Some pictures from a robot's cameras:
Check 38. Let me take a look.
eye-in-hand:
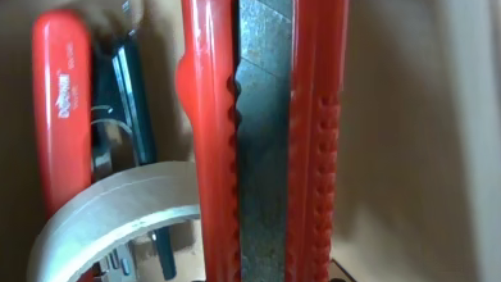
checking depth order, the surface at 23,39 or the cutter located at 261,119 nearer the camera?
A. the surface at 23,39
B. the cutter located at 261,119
B. the cutter located at 261,119
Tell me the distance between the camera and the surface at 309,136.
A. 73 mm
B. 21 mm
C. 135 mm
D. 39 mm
A. 73 mm
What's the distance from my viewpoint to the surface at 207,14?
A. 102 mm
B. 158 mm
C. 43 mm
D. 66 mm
D. 66 mm
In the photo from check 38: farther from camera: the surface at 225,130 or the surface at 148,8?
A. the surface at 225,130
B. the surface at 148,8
B. the surface at 148,8
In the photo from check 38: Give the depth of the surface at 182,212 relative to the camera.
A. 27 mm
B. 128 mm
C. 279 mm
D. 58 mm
B. 128 mm
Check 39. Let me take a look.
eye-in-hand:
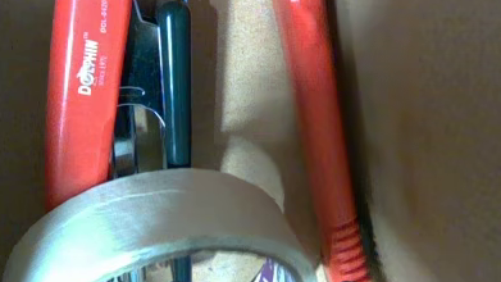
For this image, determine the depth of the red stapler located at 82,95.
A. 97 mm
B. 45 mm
A. 97 mm
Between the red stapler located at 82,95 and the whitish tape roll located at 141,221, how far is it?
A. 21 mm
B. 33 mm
B. 33 mm
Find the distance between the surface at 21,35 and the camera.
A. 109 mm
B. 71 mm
A. 109 mm
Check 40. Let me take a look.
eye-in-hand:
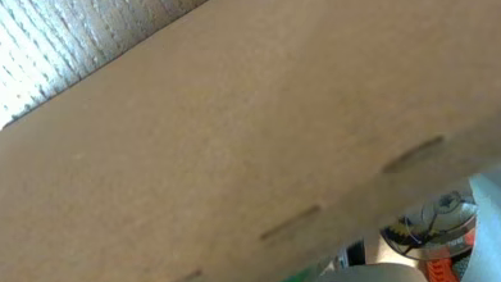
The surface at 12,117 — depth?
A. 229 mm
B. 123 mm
B. 123 mm
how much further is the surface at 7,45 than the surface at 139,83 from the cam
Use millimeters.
20 mm
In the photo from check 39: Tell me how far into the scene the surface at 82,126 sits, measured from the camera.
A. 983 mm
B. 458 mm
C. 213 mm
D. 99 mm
D. 99 mm
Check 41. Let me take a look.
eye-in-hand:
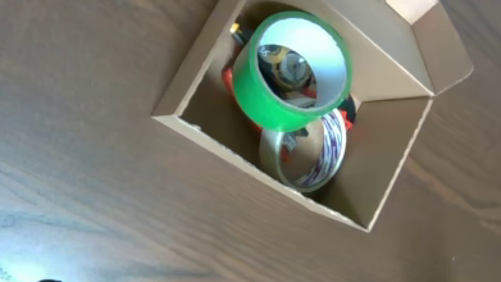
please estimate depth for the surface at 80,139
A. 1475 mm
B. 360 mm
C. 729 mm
B. 360 mm
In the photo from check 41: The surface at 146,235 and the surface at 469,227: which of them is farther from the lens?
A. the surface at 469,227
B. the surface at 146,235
A. the surface at 469,227
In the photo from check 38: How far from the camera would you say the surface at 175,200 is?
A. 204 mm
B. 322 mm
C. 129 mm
C. 129 mm
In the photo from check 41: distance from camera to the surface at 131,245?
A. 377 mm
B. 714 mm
A. 377 mm
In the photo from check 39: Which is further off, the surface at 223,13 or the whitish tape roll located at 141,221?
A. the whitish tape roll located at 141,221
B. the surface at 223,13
B. the surface at 223,13
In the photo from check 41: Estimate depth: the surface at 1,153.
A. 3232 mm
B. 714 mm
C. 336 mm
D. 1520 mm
C. 336 mm
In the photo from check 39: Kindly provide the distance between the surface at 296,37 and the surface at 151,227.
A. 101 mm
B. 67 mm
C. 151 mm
B. 67 mm
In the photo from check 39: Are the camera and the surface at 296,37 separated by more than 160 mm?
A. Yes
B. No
B. No
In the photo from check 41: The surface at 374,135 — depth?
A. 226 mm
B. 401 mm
B. 401 mm
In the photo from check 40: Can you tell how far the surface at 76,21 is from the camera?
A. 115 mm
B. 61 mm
A. 115 mm
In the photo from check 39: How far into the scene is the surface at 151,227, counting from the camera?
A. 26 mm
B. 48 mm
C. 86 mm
C. 86 mm
